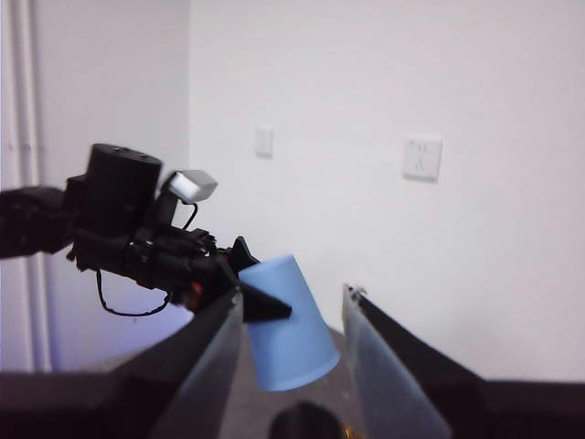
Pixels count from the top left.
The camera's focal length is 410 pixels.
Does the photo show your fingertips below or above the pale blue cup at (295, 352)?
Above
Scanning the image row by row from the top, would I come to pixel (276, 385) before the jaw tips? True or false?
False
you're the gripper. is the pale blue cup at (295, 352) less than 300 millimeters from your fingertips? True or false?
True
